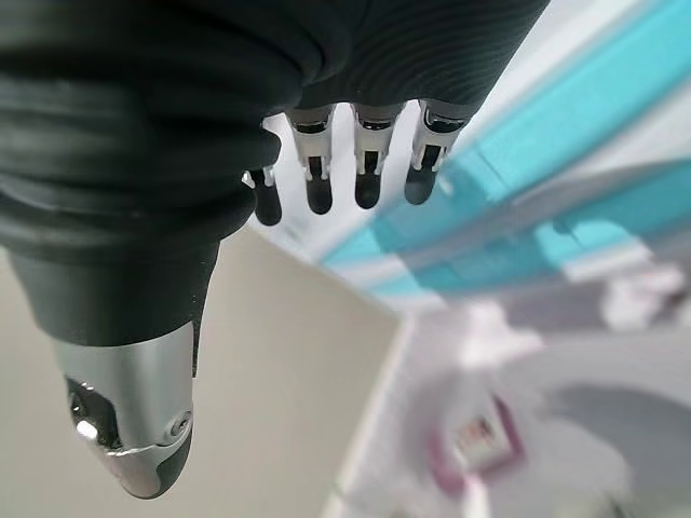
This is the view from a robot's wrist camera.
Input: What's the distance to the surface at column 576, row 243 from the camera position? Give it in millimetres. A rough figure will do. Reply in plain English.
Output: 302 mm or so.
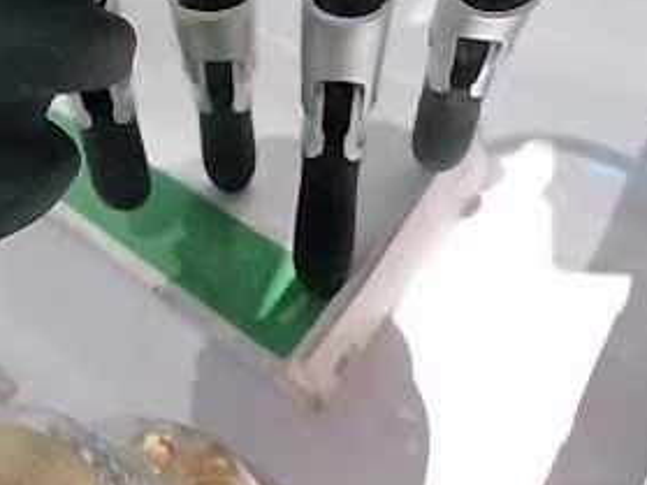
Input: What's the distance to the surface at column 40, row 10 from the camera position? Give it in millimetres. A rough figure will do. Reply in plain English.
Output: 49 mm or so.
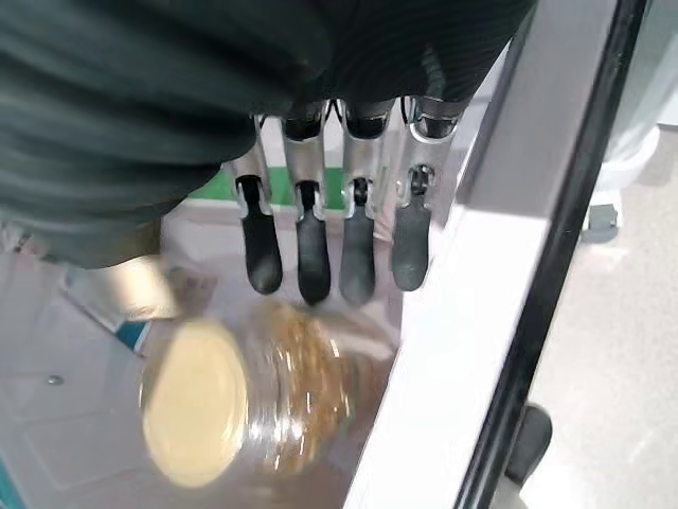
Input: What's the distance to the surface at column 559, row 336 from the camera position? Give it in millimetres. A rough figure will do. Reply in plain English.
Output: 582 mm or so.
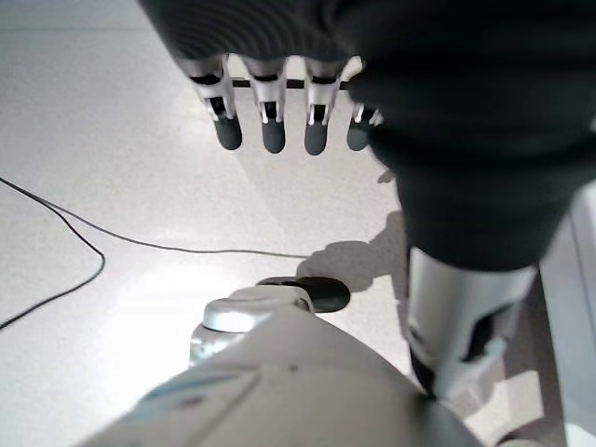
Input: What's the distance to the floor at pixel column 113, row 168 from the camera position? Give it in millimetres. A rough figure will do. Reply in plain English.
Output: 691 mm or so.
